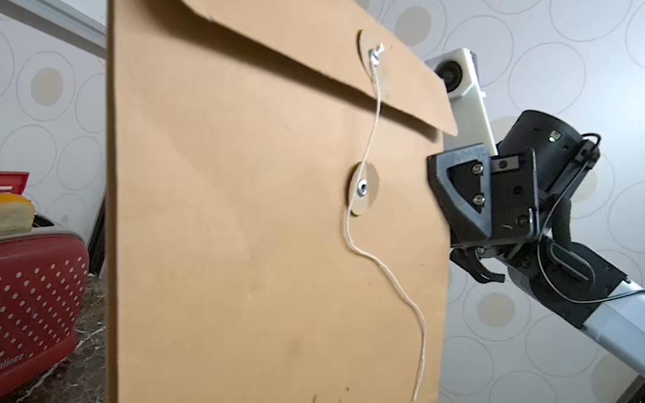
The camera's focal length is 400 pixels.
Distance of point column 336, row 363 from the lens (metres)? 0.172 m.
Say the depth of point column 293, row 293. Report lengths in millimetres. 147 mm.
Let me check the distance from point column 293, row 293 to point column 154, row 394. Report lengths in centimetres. 6.4 cm.
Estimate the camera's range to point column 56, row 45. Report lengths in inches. 23.7 in.
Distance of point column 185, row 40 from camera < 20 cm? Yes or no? Yes.
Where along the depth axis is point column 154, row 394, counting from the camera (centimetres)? 9.4 cm.
